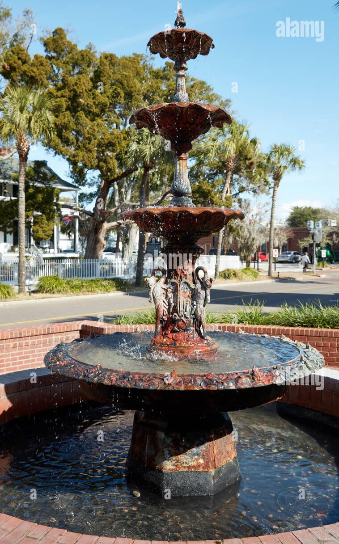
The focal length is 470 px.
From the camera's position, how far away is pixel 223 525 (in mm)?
3729

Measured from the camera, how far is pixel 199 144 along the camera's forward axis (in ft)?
93.0

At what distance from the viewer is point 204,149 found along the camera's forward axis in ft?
90.5

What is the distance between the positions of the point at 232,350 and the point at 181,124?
106 inches

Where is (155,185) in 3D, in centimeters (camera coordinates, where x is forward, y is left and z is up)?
(3025, 88, 559)

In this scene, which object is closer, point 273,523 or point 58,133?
point 273,523

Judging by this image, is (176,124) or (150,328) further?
(150,328)

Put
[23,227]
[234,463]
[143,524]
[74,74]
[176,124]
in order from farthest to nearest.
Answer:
[74,74] → [23,227] → [176,124] → [234,463] → [143,524]

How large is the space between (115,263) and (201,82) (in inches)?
552

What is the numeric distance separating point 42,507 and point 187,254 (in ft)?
9.56

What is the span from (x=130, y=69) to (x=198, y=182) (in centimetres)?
752

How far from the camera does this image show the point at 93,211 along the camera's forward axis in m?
26.4

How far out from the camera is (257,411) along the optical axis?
674 cm

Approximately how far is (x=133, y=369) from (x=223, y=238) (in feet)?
133

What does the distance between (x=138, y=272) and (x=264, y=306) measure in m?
11.0

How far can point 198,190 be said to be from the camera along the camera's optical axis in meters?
27.5

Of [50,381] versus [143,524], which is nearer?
[143,524]

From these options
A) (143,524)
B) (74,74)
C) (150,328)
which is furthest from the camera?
(74,74)

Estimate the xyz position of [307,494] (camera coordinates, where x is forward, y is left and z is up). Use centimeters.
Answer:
(426, -127, -206)

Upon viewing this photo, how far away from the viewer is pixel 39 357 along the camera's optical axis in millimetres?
7133

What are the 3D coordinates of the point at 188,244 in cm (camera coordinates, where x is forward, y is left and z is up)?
(531, -22, 32)

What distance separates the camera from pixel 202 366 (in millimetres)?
4484

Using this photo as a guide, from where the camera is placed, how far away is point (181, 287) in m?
5.27
